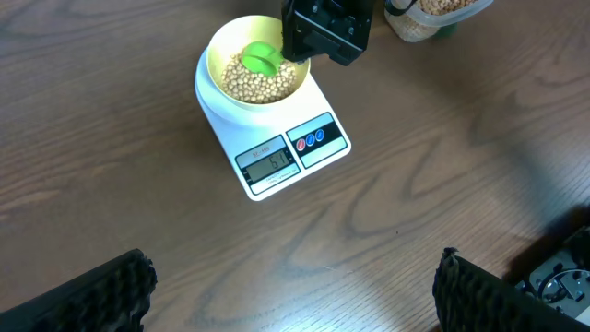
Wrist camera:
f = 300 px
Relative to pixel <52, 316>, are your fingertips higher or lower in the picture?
Higher.

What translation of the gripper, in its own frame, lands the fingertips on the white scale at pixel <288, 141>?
Left 1.2cm, down 7.0cm, forward 29.1cm.

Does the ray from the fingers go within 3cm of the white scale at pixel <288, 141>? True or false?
False.

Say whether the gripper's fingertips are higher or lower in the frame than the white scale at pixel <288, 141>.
Lower.

